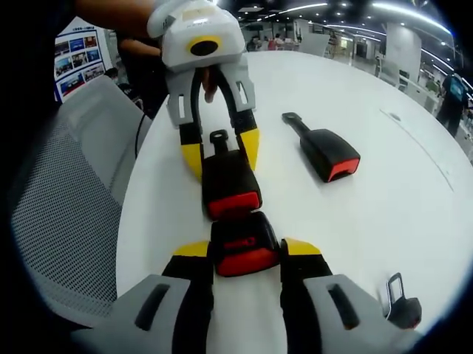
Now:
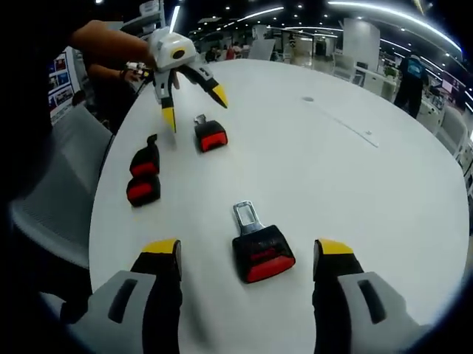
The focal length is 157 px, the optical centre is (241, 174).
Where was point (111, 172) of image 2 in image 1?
[151, 183]
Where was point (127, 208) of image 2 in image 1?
hidden
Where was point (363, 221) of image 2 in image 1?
out of view
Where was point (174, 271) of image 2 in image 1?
on the gripper
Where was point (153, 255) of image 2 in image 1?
on the gripper
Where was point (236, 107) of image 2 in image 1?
[332, 110]
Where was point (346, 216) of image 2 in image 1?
out of view
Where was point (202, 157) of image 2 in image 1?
[329, 189]
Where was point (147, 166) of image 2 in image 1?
[243, 201]
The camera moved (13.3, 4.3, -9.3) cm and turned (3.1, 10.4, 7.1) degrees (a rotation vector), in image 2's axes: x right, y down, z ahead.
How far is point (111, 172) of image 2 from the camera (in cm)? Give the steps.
Match in image 1: (151, 183)
Lens distortion: too large to triangulate
Depth ≈ 26.3 cm
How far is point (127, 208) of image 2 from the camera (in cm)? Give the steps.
Match in image 1: hidden, so can't triangulate
Depth ≈ 19.4 cm
